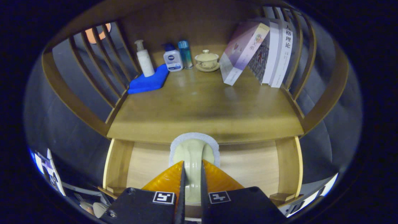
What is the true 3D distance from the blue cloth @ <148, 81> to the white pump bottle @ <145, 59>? 0.114 metres
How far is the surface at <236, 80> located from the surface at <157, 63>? 0.327 metres
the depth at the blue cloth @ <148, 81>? 0.346 metres
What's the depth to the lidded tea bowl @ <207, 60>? 0.336 metres
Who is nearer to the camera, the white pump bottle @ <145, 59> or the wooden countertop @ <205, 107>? The wooden countertop
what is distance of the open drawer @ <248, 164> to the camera 0.254 metres
